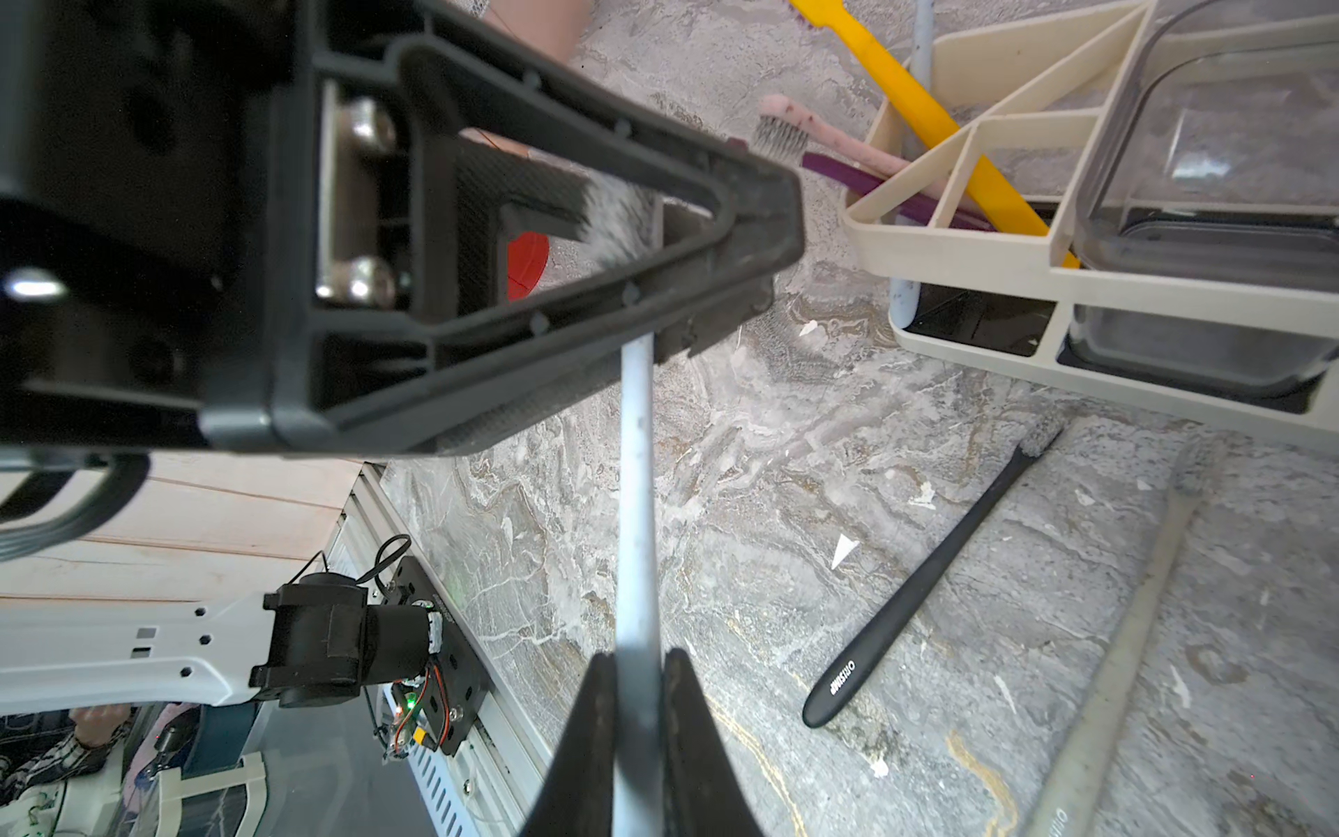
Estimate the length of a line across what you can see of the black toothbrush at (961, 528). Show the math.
Physical span ≈ 18.8 cm
Edge pixels: (807, 724), (1050, 415)
Span in pixels = sqrt((1050 - 807)^2 + (724 - 415)^2) = 393 px
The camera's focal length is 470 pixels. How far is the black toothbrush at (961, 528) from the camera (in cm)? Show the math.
Depth = focal length * physical span / span in pixels = 470 * 18.8 / 393 = 22.5 cm
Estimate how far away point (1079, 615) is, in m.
0.200
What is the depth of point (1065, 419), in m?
0.220
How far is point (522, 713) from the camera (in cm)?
37.6
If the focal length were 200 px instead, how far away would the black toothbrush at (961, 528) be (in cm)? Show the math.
Depth = focal length * physical span / span in pixels = 200 * 18.8 / 393 = 9.6 cm
